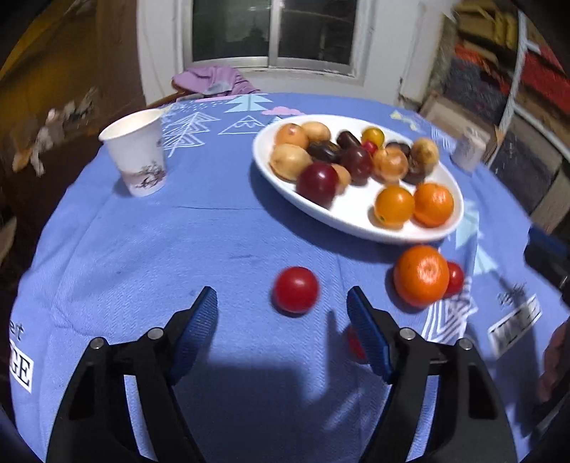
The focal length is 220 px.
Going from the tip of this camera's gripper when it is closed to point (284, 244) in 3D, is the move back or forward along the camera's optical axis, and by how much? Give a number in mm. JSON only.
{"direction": "forward", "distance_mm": 47}

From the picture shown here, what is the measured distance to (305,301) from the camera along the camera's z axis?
124 millimetres

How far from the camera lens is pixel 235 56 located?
1.01 metres

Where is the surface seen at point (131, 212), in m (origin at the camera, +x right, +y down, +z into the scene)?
(-0.157, -0.023, 0.189)

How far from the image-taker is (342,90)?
3.756 ft

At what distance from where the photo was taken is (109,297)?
12.6cm

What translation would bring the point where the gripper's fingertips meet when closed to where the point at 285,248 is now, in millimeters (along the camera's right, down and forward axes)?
(4, -24, 45)

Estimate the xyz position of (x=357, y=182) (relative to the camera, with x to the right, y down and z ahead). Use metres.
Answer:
(0.085, -0.058, 0.229)

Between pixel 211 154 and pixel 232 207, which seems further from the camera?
pixel 211 154

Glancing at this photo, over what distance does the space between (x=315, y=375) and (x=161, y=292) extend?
0.12 m

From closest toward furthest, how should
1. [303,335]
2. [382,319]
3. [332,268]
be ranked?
[382,319] → [303,335] → [332,268]

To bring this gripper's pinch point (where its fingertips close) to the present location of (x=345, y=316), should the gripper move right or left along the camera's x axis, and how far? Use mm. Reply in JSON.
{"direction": "right", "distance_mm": 45}

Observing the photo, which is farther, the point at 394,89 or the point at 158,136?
the point at 394,89

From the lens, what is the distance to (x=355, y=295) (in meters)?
0.10

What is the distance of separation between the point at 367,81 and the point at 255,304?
1522 millimetres

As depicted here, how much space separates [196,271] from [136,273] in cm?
5.2

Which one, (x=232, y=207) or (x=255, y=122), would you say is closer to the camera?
(x=232, y=207)

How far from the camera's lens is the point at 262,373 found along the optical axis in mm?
113

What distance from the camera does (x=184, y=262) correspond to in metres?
0.16

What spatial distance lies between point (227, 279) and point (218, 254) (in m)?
0.02

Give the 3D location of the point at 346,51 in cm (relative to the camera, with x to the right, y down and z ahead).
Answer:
(43.0, -120.9, 101.8)

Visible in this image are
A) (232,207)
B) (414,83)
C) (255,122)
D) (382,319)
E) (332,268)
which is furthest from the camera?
(414,83)

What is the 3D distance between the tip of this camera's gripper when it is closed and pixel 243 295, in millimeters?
32

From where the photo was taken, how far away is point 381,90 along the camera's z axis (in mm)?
1135

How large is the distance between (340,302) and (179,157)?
0.27m

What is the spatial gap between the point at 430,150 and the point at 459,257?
13.9cm

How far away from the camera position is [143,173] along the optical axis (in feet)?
0.62
